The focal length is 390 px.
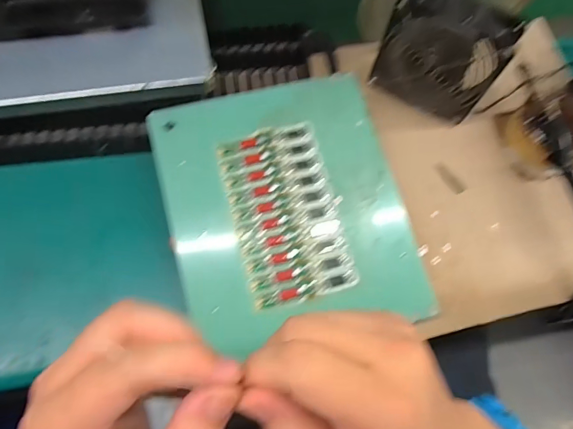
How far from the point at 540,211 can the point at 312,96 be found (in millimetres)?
277

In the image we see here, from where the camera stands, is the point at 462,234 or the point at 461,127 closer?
the point at 462,234

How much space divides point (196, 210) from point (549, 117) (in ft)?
1.20

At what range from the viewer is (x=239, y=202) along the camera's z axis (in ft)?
1.22

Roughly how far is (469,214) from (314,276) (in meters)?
0.19

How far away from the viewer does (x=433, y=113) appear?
0.45 m

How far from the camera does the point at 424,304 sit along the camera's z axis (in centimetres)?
35.9

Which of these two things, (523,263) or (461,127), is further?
(461,127)

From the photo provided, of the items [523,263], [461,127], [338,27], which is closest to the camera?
[523,263]

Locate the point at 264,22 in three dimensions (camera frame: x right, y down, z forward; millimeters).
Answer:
(-30, -269, 542)

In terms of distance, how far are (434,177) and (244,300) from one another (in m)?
0.24

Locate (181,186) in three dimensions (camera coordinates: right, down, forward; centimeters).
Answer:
(-9.9, -2.6, 36.6)

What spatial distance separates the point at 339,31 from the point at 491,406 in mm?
483

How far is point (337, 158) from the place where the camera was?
383 mm

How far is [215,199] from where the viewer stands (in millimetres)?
371

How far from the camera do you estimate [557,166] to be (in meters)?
0.39

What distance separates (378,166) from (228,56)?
0.23m

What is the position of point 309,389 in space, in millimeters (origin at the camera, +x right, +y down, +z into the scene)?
(10, 73, 161)

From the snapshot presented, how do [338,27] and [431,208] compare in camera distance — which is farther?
[338,27]

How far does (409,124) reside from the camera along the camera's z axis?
443 mm

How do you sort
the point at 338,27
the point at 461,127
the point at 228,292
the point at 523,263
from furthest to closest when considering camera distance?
the point at 338,27, the point at 461,127, the point at 523,263, the point at 228,292

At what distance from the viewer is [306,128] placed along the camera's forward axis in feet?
1.29

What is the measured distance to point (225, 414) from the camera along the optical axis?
6.74 inches
